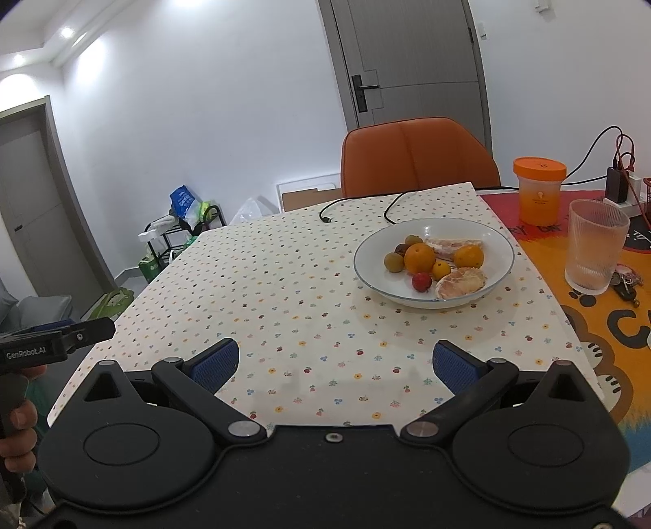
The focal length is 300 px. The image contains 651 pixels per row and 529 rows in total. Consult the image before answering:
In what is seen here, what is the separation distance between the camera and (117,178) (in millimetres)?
1972

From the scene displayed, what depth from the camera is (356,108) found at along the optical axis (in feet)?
5.311

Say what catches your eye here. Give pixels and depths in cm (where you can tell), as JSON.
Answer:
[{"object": "orange chair", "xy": [419, 157], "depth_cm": 81.2}, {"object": "orange-lidded jar", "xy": [539, 191], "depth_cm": 41.5}, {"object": "white bowl", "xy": [499, 240], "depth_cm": 36.6}, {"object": "ribbed glass", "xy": [596, 246]}]

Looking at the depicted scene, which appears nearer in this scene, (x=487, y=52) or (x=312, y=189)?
(x=487, y=52)

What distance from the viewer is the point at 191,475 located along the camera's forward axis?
0.130ft

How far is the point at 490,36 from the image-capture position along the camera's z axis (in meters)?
1.092

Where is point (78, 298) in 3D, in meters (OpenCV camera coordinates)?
(-2.280, 0.263, 1.975)

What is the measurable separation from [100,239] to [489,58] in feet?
10.925

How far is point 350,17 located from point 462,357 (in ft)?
6.321

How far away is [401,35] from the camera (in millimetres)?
1343

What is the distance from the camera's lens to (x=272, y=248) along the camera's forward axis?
57.0 centimetres

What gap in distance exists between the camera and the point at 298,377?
0.290 meters

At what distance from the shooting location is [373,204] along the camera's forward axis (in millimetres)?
660

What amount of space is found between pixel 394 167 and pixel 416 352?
62.8 centimetres

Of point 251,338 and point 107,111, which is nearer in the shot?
point 251,338

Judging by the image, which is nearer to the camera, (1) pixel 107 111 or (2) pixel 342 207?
(2) pixel 342 207

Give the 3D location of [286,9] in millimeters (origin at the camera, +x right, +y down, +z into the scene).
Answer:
(-292, -1558, 1312)

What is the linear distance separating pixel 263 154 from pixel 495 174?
149.4 centimetres
